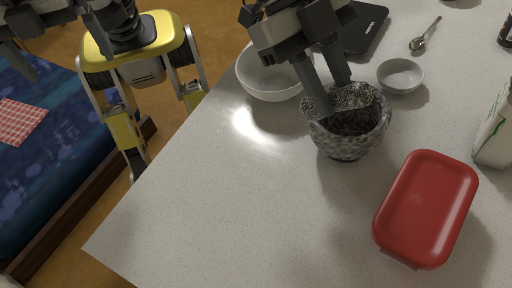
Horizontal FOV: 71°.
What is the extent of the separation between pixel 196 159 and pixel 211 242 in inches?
6.41

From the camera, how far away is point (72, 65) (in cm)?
235.1

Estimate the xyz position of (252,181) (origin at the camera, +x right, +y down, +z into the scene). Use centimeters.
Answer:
(-0.6, 6.4, 61.1)

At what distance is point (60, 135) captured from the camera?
1696 millimetres

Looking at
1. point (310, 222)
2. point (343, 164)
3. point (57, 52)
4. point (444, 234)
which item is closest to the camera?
point (444, 234)

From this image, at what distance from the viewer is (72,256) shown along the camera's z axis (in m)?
1.567

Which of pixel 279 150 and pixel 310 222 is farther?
pixel 279 150

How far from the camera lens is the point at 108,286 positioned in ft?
4.816

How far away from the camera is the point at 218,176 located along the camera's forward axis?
626 millimetres

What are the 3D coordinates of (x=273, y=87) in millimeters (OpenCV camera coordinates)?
(35, -114, 720)

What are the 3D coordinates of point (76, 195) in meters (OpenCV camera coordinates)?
(-0.807, 0.232, 1.605)

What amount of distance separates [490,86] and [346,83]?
15.82 inches

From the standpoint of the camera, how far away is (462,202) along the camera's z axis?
471mm

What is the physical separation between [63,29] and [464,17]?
8.779ft

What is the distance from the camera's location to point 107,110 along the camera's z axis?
1.066m

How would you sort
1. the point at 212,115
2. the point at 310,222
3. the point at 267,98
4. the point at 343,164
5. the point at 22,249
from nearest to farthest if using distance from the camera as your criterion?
the point at 310,222, the point at 343,164, the point at 267,98, the point at 212,115, the point at 22,249

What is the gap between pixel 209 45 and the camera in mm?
2276

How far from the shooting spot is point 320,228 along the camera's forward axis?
0.547 m

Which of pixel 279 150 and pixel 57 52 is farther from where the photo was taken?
pixel 57 52

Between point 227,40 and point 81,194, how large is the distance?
1267mm

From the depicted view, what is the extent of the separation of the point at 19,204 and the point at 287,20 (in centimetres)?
157.0

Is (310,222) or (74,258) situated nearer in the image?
(310,222)

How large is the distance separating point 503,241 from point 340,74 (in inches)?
13.37
